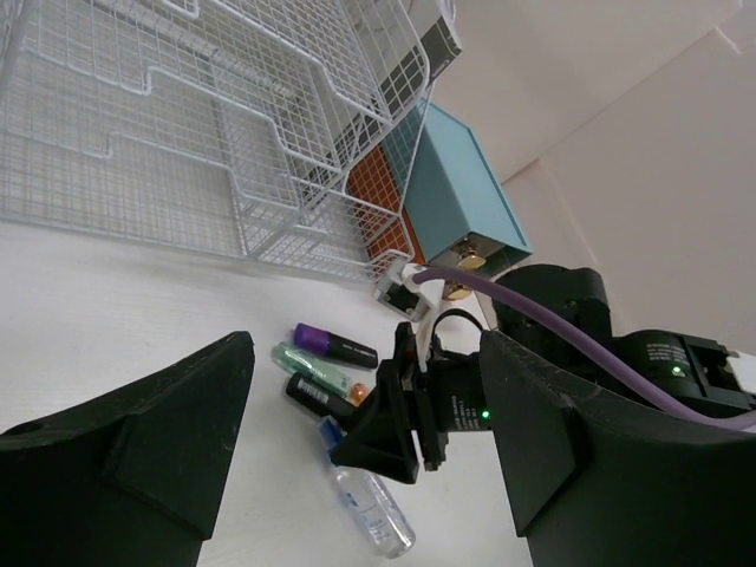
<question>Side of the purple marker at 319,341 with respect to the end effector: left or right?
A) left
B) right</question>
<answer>A</answer>
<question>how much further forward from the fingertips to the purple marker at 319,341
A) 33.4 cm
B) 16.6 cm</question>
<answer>B</answer>
